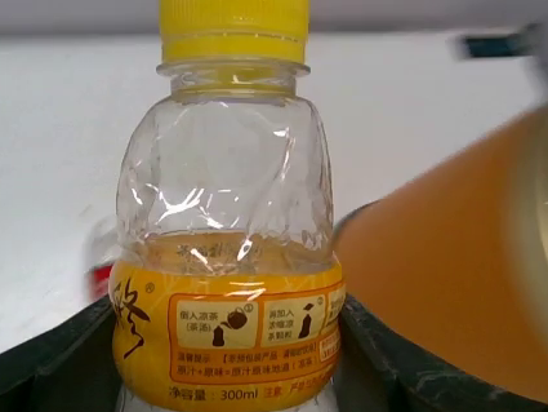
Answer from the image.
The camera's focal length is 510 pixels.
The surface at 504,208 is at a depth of 27.4 cm.
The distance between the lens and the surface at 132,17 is 47.5 cm.
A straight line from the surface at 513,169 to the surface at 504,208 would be 2.2 cm long.
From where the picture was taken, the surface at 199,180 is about 11.2 cm away.
